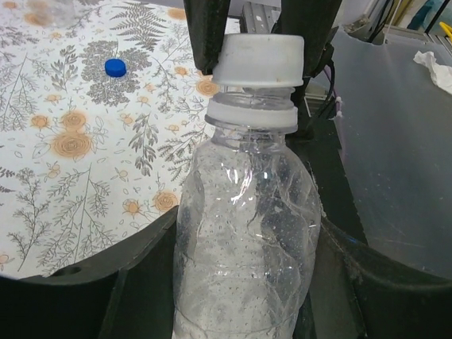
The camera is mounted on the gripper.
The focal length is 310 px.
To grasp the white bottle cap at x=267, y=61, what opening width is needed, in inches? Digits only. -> 0.6
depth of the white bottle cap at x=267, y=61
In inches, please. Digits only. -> 3.5
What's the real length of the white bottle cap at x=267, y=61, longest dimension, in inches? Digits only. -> 1.0
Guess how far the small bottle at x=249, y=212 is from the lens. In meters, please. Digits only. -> 0.099
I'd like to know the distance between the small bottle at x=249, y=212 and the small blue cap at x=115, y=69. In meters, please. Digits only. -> 0.450
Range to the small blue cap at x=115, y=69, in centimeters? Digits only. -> 46.5
